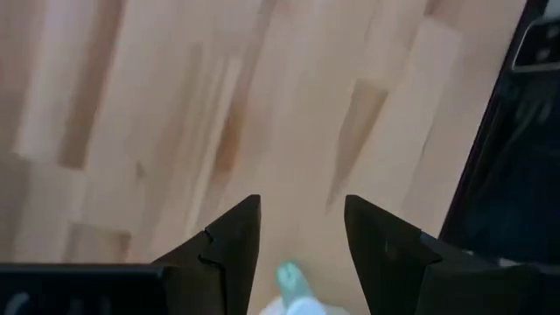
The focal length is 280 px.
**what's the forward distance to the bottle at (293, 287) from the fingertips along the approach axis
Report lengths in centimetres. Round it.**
10 centimeters.

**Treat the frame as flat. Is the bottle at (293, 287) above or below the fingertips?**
Below.

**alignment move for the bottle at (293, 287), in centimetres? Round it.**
Left: 0 centimeters, then down: 14 centimeters.

